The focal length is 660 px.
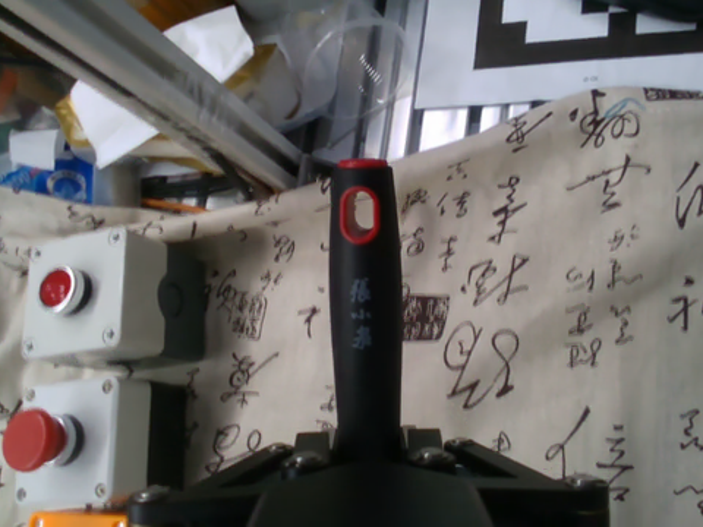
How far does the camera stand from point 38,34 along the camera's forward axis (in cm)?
26.5

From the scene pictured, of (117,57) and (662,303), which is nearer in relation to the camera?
(117,57)

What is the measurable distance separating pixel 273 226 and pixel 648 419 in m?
0.263

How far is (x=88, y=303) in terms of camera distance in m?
0.401

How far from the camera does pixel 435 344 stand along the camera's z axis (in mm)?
392

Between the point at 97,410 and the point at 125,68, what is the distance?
0.690ft

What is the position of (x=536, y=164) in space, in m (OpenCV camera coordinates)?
(0.113, -0.060, 0.399)

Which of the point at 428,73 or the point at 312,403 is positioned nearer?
the point at 312,403

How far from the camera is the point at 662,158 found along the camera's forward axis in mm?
372

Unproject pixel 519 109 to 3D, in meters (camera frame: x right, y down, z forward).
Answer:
(0.107, -0.099, 0.419)

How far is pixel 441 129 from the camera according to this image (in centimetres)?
43.8

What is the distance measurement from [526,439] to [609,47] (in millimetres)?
244

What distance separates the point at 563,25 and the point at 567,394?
0.768ft

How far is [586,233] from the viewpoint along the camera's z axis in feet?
1.239

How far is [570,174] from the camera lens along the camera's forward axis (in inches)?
15.53

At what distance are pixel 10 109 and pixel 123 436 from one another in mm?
250

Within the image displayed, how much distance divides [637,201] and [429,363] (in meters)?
0.152

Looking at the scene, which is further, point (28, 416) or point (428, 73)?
point (428, 73)

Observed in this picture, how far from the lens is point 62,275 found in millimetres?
399

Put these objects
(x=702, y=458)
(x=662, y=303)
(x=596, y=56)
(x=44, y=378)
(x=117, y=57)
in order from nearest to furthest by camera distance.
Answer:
(x=117, y=57)
(x=702, y=458)
(x=662, y=303)
(x=596, y=56)
(x=44, y=378)

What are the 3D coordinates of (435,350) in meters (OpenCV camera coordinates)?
(0.050, 0.052, 0.390)

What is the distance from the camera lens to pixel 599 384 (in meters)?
0.357

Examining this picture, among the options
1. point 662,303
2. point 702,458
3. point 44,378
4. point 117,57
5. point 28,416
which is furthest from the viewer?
point 44,378
